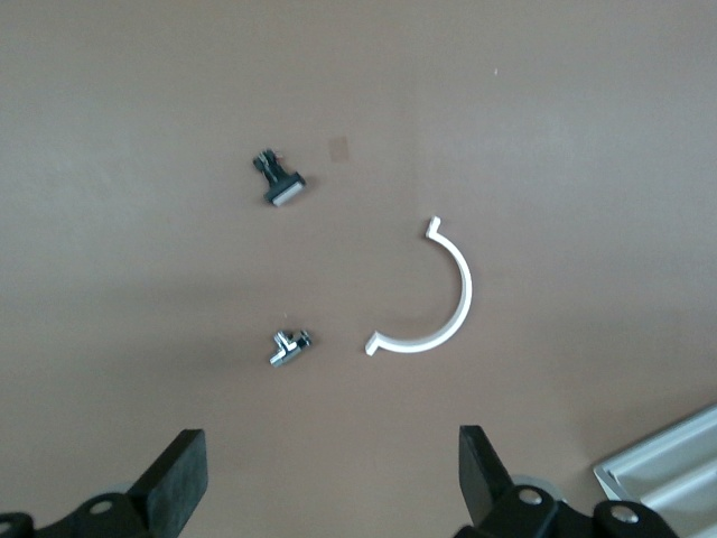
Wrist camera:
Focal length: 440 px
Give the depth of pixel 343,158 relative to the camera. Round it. 55 centimetres.
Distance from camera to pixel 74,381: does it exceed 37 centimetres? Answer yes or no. Yes.
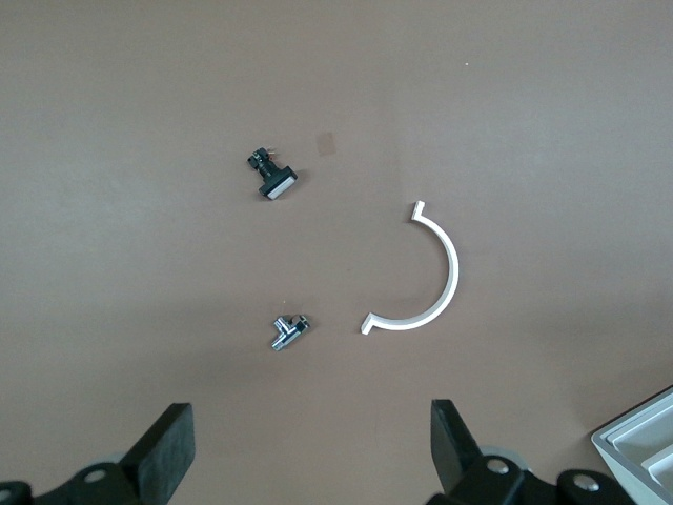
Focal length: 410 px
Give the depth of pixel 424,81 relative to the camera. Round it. 54 centimetres.
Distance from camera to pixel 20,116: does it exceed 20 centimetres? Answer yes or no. Yes.
